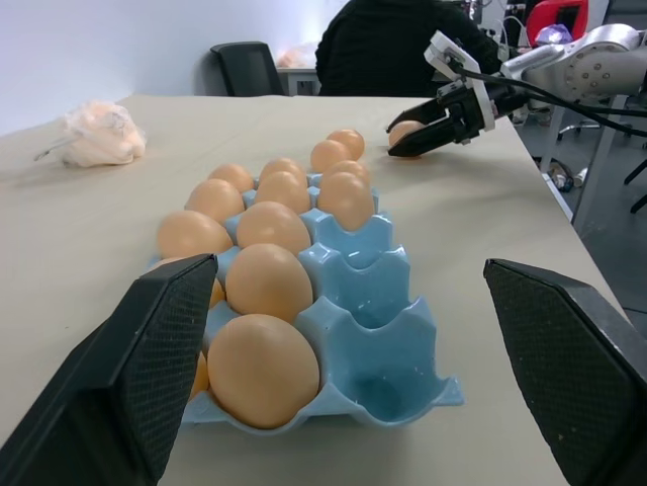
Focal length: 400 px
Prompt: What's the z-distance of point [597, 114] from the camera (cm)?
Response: I'd estimate 36.8 cm.

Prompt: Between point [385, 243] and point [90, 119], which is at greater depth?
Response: My answer is point [90, 119].

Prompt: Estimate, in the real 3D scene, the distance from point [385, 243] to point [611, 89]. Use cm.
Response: It's about 28.8 cm.

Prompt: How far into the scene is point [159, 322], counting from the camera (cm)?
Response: It's 6.7 cm away.

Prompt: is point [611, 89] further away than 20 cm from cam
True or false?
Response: True.

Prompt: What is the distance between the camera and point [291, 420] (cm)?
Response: Around 11.8 cm.

